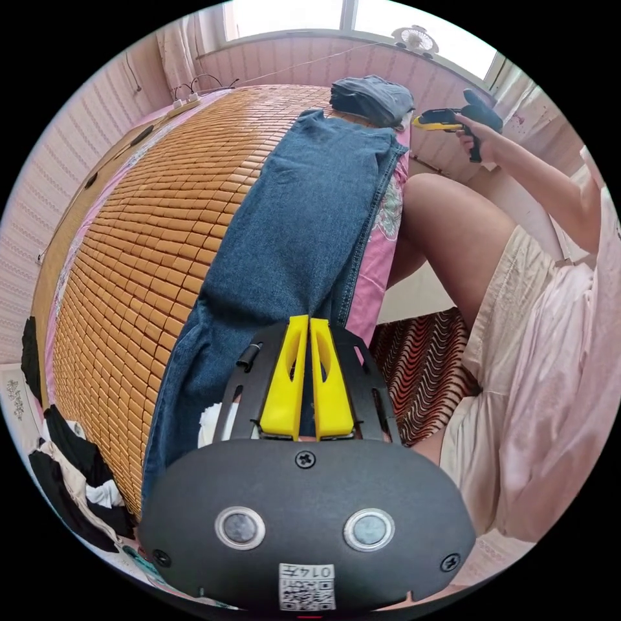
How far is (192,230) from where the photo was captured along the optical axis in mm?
267

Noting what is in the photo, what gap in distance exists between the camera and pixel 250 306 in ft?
0.764

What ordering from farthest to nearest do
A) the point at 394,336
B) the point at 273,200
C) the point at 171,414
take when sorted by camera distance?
the point at 394,336
the point at 273,200
the point at 171,414

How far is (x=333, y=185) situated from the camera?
0.282 meters

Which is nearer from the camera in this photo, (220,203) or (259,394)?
(259,394)

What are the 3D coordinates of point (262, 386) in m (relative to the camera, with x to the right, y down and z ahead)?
(-0.022, 0.030, 0.073)

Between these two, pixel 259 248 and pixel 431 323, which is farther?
pixel 431 323

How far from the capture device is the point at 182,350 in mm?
208

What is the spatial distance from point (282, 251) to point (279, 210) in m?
0.082

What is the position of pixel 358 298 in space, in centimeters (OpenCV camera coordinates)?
(6.4, -2.7, 26.2)

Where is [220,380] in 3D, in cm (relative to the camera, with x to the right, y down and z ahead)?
(-12.4, 8.4, 21.3)

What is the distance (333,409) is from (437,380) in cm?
33.8

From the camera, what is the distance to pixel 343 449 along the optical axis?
0.048 meters

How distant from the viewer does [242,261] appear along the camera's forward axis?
0.244 m

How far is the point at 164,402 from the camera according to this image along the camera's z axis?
193mm

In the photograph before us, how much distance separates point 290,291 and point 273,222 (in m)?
0.119

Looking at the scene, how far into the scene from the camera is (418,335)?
1.334 feet

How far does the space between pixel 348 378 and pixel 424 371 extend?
1.167 feet

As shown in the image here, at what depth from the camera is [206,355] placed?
21.8 cm

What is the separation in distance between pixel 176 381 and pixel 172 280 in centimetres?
16.9

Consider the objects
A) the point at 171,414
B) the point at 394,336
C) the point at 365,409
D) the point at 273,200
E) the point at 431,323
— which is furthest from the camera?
the point at 394,336

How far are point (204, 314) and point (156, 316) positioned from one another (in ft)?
0.368

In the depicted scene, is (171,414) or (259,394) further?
(171,414)
